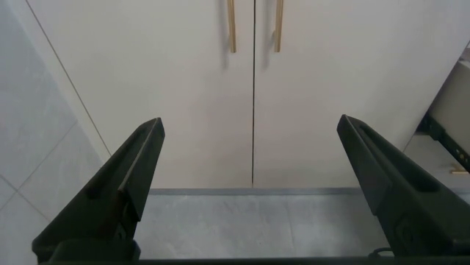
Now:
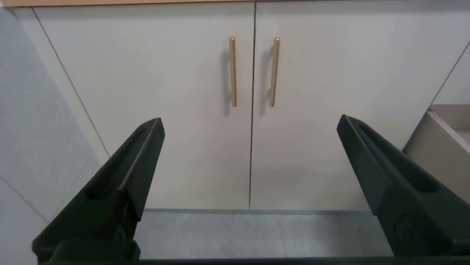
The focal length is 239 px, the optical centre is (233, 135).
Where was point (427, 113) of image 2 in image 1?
[459, 63]
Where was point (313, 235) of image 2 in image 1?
[322, 216]
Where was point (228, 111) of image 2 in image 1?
[226, 63]
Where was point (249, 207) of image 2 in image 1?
[252, 186]
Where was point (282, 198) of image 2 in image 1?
[288, 174]
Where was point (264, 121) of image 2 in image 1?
[268, 75]
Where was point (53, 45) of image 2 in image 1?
out of view
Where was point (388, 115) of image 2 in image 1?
[412, 66]
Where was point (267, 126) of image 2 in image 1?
[272, 83]
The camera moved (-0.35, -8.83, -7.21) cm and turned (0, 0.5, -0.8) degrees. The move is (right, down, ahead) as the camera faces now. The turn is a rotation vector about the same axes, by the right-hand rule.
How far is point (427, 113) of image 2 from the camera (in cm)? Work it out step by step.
Match in image 1: (459, 63)
Lens distortion: too large to triangulate
Estimated depth ≈ 54.5 cm
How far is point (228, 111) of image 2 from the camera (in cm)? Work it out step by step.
Match in image 1: (226, 63)
Lens distortion: small
With the camera's turn undone = (226, 63) rotated by (0, -0.5, 0.8) degrees = (225, 63)
Shift in y = 63 − 111 = -48 px
Pixels from centre = 63 − 135 = -72 px
Depth = (focal length × move down − pixels from centre × move ahead) ÷ shift = (239 × (-8.83) − (-72) × (-7.21)) ÷ (-48) = (-2110.37 − 519.12) ÷ (-48) = -2629.49 ÷ (-48) = 54.8 cm
